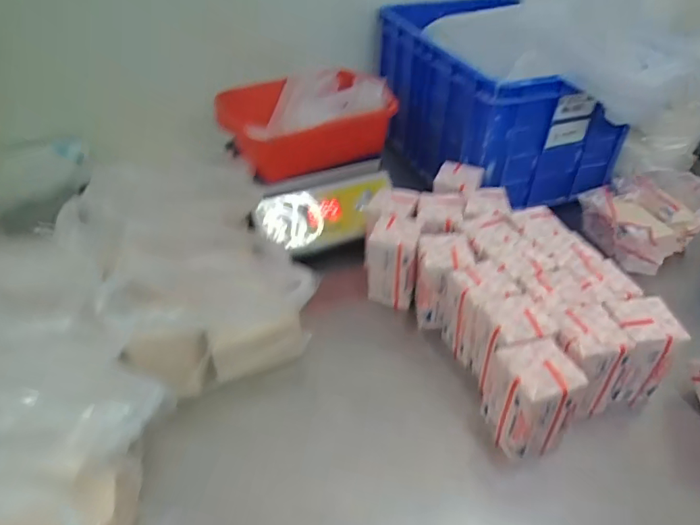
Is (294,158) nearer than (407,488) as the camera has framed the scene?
No

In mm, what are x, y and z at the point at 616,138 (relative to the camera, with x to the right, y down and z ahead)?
(485, -225, 902)

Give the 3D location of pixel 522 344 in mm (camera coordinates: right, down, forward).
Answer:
(191, 90, 547)

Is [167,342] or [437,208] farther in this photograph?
[437,208]

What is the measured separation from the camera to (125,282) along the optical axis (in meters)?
0.542

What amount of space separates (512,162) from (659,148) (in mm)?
358

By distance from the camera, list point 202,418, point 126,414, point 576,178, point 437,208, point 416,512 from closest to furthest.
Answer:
point 126,414, point 416,512, point 202,418, point 437,208, point 576,178

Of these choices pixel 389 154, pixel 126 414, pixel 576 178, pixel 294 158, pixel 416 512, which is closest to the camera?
pixel 126 414

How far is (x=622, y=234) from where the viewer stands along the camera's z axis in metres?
0.810

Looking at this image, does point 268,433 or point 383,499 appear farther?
point 268,433

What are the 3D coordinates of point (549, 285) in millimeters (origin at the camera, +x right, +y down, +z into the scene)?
(255, 29, 634)

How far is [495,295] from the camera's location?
1.973 feet

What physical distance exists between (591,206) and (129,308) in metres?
0.767

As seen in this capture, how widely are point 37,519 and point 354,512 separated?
0.306 meters

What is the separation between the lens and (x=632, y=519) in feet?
1.712

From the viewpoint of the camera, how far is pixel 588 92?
2.694 feet

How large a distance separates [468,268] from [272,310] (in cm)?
26.1

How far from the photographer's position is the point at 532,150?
88.2 cm

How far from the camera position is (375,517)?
54.8 cm

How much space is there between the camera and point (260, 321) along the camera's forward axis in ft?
2.001

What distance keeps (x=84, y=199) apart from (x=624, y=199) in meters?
0.873

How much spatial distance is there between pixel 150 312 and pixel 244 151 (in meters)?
0.350

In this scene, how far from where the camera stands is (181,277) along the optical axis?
1.830 ft
